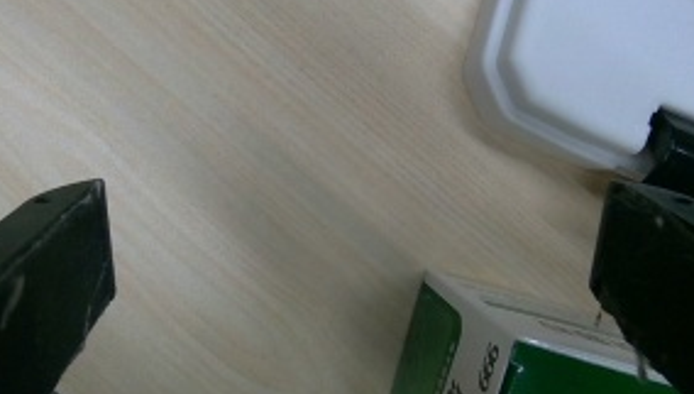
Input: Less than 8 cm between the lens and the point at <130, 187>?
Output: Nope
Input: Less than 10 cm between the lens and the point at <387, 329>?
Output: Nope
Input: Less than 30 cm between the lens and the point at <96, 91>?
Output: Yep
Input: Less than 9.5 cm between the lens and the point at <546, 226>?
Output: Nope
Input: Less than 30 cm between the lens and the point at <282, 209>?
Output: Yep
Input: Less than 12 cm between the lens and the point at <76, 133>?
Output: Nope
